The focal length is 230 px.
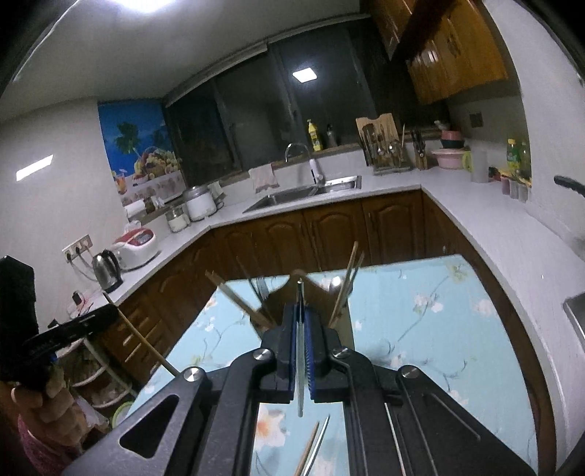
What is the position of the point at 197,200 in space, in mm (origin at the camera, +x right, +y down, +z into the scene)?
(-871, -444, 1787)

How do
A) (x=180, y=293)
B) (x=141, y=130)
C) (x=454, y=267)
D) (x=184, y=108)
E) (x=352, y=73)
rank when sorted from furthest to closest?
1. (x=184, y=108)
2. (x=141, y=130)
3. (x=352, y=73)
4. (x=180, y=293)
5. (x=454, y=267)

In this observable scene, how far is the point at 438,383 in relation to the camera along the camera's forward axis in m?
0.26

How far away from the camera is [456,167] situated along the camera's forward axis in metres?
1.14

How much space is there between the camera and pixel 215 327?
1.866 ft

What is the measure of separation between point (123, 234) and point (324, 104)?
193.6cm

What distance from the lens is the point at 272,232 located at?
1.47 meters

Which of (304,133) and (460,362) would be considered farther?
(304,133)

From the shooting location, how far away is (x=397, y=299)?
0.47 meters

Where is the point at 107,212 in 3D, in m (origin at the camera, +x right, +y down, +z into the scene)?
(-1.433, -0.289, 1.227)

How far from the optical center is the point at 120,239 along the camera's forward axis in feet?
3.62

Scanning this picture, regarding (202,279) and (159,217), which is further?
(159,217)

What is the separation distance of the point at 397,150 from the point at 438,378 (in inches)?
57.35

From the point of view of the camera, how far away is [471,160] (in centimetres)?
79.6

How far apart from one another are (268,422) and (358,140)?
1.85 metres

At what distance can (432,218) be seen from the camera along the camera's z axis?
0.96 meters

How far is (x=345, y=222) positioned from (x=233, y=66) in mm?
1873
